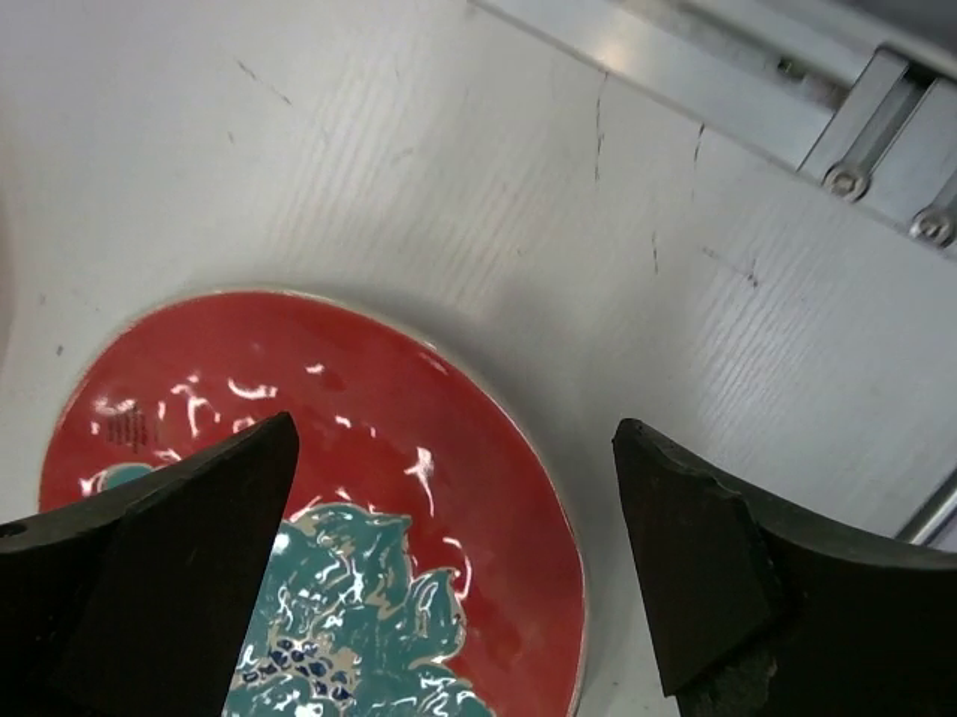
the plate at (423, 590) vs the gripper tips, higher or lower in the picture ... lower
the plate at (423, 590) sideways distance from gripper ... left: 1.3 cm
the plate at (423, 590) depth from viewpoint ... 20.9 cm
